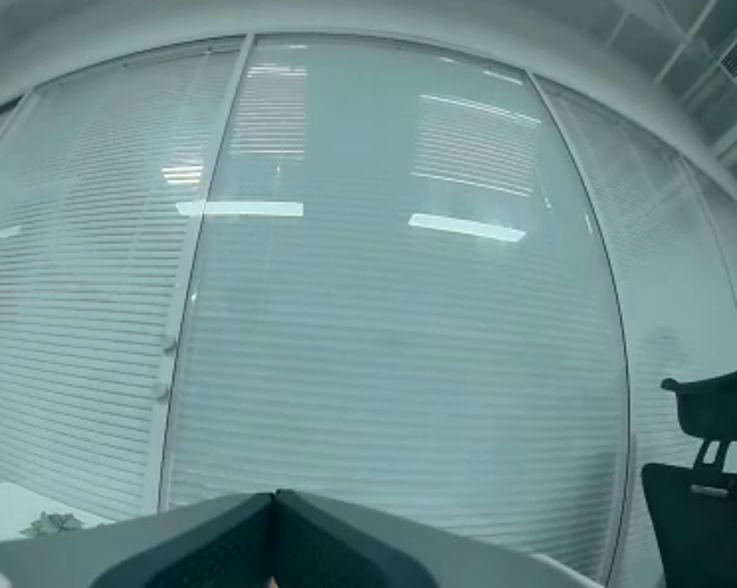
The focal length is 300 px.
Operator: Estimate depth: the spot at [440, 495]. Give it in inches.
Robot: I'd estimate 19.7 inches.
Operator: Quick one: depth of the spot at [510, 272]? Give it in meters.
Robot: Approximately 0.706 meters.
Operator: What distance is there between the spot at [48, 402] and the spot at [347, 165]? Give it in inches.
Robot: My estimate is 35.6 inches.
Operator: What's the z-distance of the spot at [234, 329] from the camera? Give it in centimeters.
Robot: The spot at [234, 329] sits about 52.9 centimeters away.
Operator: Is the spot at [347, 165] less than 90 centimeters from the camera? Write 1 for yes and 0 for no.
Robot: 1
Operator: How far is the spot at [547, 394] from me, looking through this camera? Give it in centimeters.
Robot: The depth is 62.0 centimeters.
